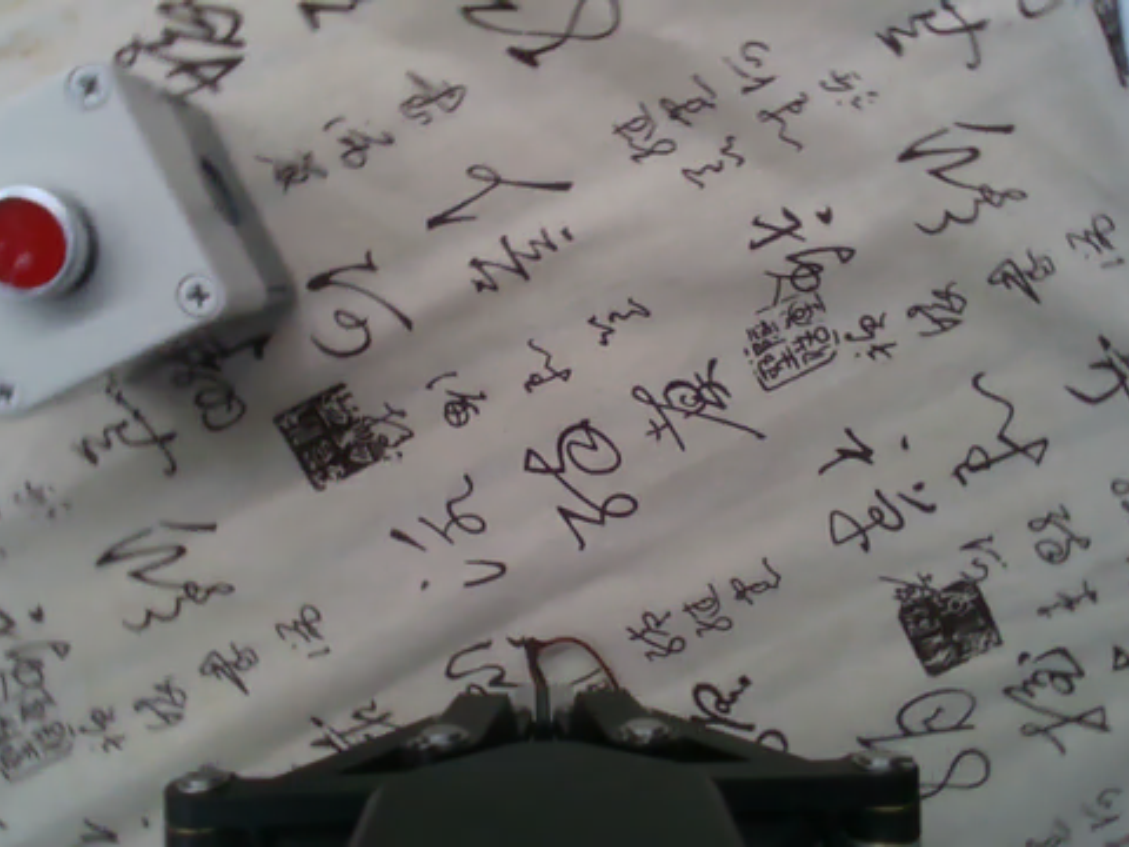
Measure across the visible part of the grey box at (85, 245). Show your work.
Real size: about 7.1 cm
Edges: (15, 105), (139, 353)
Size in the image = sqrt((139 - 15)^2 + (353 - 105)^2) = 277 px
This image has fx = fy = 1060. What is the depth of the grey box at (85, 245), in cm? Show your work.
Depth = focal length * real size / size in the image = 1060 * 7.1 / 277 = 27.2 cm
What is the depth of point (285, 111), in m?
0.36
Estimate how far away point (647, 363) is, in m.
0.37
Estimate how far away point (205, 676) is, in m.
0.39
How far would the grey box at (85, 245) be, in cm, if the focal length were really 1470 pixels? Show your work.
Depth = focal length * real size / size in the image = 1470 * 7.1 / 277 = 37.7 cm
